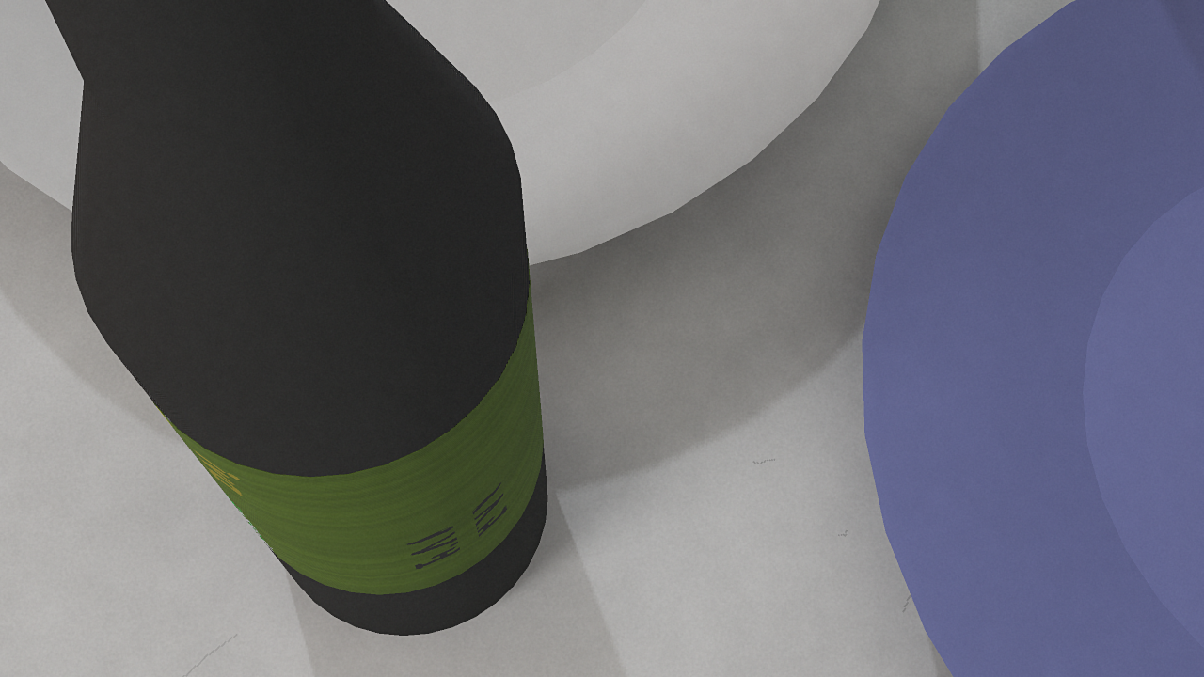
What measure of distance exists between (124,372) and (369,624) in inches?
3.30

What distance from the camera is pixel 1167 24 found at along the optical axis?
358 millimetres

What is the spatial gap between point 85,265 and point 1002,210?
0.220m

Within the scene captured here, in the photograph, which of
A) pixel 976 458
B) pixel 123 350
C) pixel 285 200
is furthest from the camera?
pixel 976 458

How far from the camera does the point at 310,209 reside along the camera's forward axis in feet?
0.536

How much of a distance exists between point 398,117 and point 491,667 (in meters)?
0.174

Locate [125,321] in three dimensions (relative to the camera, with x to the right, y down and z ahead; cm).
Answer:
(-5.8, -0.2, 18.4)

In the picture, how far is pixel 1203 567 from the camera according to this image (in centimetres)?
31.9

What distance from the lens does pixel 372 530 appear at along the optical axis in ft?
0.779

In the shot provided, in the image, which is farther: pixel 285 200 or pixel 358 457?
pixel 358 457

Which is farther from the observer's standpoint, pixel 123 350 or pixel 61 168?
pixel 61 168

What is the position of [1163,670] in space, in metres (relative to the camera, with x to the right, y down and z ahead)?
(0.115, 0.068, 0.307)

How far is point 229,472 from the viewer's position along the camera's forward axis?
0.219 m

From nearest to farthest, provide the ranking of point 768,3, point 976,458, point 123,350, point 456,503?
1. point 123,350
2. point 456,503
3. point 976,458
4. point 768,3

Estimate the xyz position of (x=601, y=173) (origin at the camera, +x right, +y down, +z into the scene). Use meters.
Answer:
(0.000, -0.037, 0.338)

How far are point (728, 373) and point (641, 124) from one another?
0.061m

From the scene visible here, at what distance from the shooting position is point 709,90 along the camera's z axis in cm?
34.8

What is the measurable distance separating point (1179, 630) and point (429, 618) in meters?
0.156

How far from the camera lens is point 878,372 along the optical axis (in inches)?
12.60

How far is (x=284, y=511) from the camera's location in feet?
0.753

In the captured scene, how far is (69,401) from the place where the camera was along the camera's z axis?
335 mm

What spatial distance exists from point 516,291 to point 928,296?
0.493 feet
